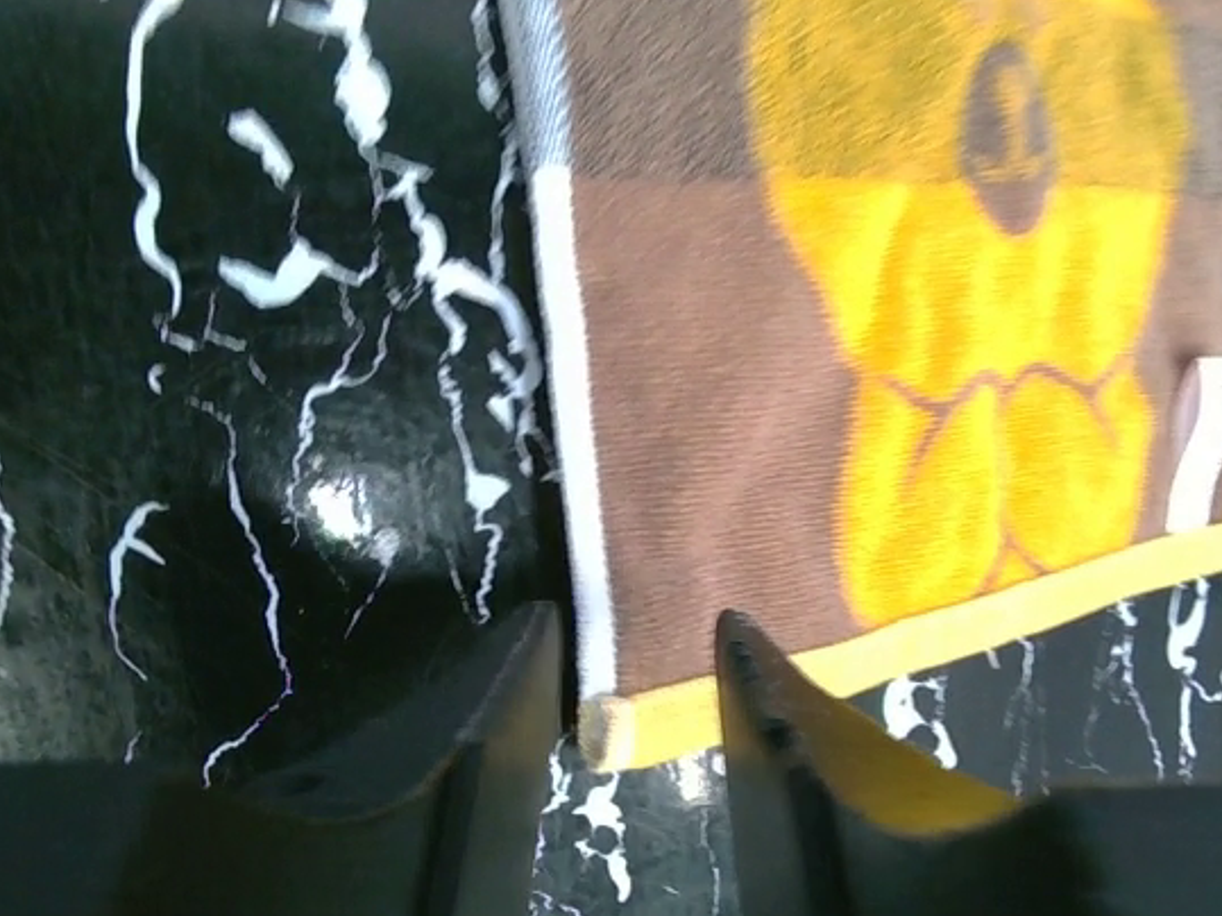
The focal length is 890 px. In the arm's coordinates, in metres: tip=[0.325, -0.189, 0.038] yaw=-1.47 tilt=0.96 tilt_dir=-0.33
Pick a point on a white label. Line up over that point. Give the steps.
White label: at (1216, 384)
Where the gripper would land: (587, 624)
Gap right in the image ≈ 0.203 m
Gap up in the image ≈ 0.060 m
Image right, in the arm's axes = (cos(yaw), sin(yaw)) = (cos(-1.47), sin(-1.47)) = (0.101, -0.995)
Image up, in the arm's axes = (-sin(yaw), cos(yaw)) = (0.995, 0.101)
Move = gap right × image right + gap up × image up = 0.203 × (0.101, -0.995) + 0.060 × (0.995, 0.101) = (0.080, -0.196) m
New position = tip + move = (0.325, -0.189) + (0.080, -0.196) = (0.405, -0.385) m
Length of the move = √(0.080² + (-0.196)²) = 0.212 m
Lined up already (within 0.02 m)? 0.212 ≥ 0.02, so no
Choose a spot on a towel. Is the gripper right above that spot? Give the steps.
Towel: at (903, 243)
Where the gripper would land: (587, 624)
Gap right in the image ≈ 0.079 m
Gap up in the image ≈ 0.082 m
Image right, in the arm's axes = (cos(yaw), sin(yaw)) = (cos(-1.47), sin(-1.47)) = (0.101, -0.995)
Image up, in the arm's axes = (-sin(yaw), cos(yaw)) = (0.995, 0.101)
Move = gap right × image right + gap up × image up = 0.079 × (0.101, -0.995) + 0.082 × (0.995, 0.101) = (0.090, -0.070) m
New position = tip + move = (0.325, -0.189) + (0.090, -0.070) = (0.415, -0.259) m
Length of the move = √(0.090² + (-0.070)²) = 0.114 m
Lined up (within 0.02 m)? 0.114 ≥ 0.02, so no
